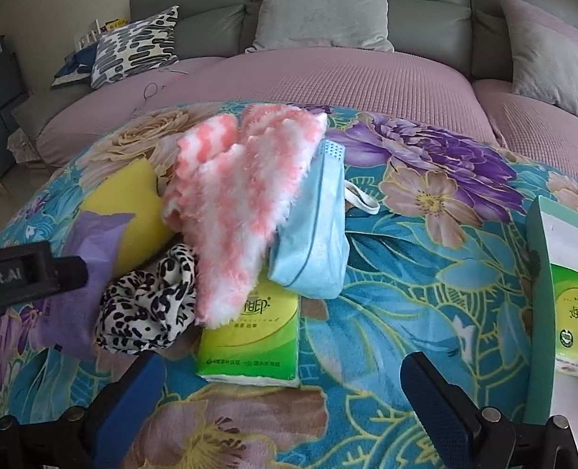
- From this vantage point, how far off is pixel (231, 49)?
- 0.925 m
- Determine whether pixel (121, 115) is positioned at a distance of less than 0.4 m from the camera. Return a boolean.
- False
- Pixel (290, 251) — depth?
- 0.114 m
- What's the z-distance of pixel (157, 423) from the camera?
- 0.114 m
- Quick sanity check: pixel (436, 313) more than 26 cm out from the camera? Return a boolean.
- False
